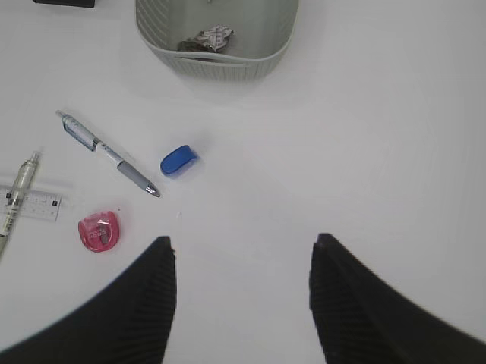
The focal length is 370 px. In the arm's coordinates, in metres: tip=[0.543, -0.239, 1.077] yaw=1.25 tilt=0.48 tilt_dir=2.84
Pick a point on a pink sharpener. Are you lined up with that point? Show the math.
Pink sharpener: at (99, 229)
Spot straight below the gripper: (238, 204)
Gap right in the picture: about -0.148 m
Gap up in the picture: about -0.024 m
Picture right, in the arm's axes = (cos(yaw), sin(yaw)) = (cos(1.25), sin(1.25)) = (0.315, 0.949)
Picture up, in the arm's axes = (-sin(yaw), cos(yaw)) = (-0.949, 0.315)
Move = gap right * picture right + gap up * picture up = -0.148 * (0.315, 0.949) + (-0.024) * (-0.949, 0.315) = (-0.024, -0.148) m
New position = tip + move = (0.543, -0.239) + (-0.024, -0.148) = (0.519, -0.387) m
Distance to move = sqrt((-0.024)^2 + (-0.148)^2) = 0.150 m
Lined up (within 0.02 m)? 0.150 >= 0.02, so no
